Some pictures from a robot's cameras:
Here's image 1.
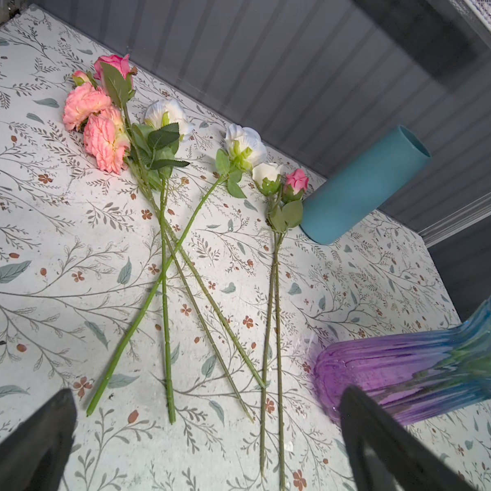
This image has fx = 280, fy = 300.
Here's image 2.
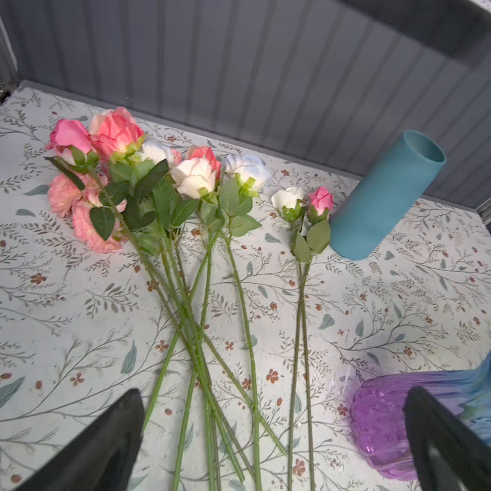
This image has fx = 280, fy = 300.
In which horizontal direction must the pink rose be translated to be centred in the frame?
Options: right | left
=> right
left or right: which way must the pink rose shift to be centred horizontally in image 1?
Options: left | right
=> right
